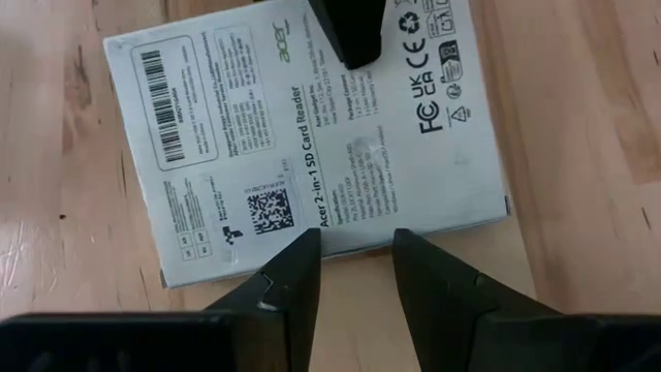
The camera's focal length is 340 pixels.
please estimate depth for pixel (502, 249)

11.7cm

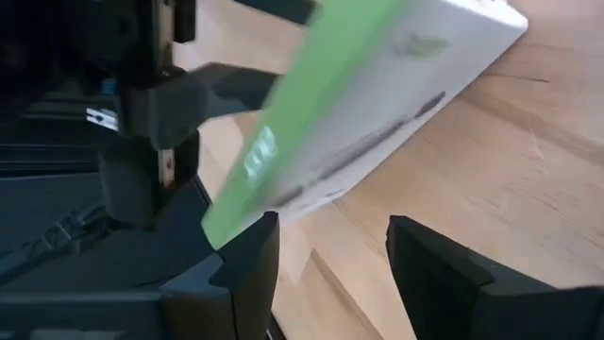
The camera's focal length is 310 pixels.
please estimate depth for pixel (242, 317)

6.5cm

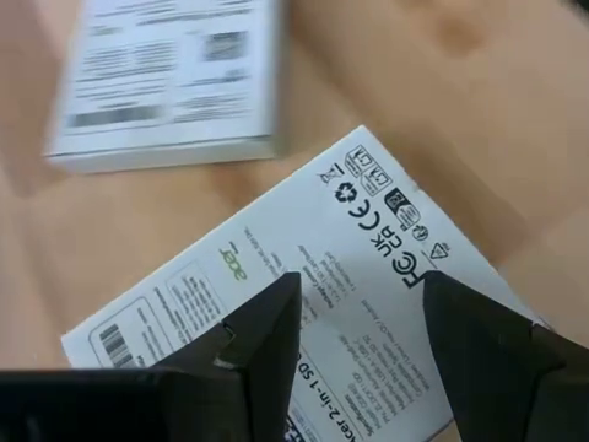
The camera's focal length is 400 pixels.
please estimate depth for pixel (300, 147)

14.2cm

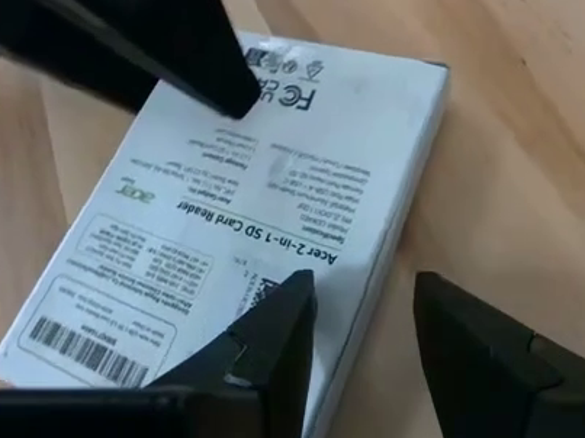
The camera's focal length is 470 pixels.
please estimate depth for pixel (273, 241)

10.2cm

